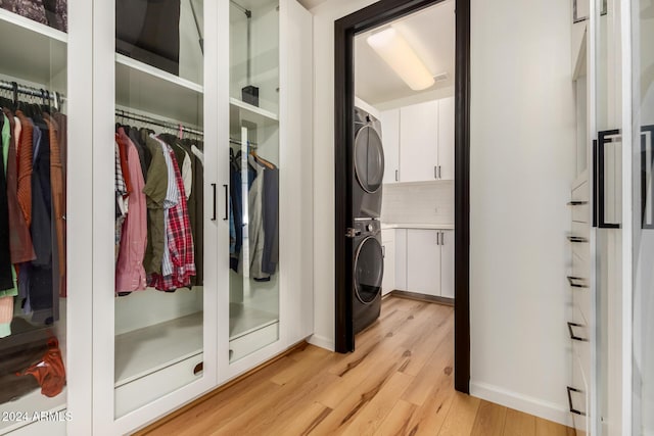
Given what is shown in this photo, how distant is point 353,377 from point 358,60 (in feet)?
9.99

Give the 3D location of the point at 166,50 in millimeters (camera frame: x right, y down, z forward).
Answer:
(-813, -847, 1491)

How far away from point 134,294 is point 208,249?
40 centimetres

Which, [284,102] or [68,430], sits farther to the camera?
[284,102]

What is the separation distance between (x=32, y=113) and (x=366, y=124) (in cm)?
221

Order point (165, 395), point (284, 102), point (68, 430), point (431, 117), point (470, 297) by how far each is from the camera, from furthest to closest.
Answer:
1. point (431, 117)
2. point (284, 102)
3. point (470, 297)
4. point (165, 395)
5. point (68, 430)

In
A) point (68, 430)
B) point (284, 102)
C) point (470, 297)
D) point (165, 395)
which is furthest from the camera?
point (284, 102)

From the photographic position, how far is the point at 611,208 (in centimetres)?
67

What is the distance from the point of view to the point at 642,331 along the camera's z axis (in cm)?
58

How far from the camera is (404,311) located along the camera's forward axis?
10.2 ft

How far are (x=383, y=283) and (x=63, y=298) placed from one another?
282cm

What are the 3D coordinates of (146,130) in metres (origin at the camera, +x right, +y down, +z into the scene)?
(-0.91, -0.44, 1.48)

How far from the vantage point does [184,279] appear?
1.54 m

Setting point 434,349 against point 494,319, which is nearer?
point 494,319

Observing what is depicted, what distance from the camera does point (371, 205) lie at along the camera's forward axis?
274 centimetres

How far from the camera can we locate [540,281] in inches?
59.9

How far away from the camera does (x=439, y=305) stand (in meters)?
3.32

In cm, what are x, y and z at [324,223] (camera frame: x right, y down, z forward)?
(-2, 4, 227)

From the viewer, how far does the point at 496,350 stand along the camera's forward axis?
1.64m

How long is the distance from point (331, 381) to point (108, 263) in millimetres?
1361

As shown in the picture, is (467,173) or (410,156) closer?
(467,173)

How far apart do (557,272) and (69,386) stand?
2204 millimetres

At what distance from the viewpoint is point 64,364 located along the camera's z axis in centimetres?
114
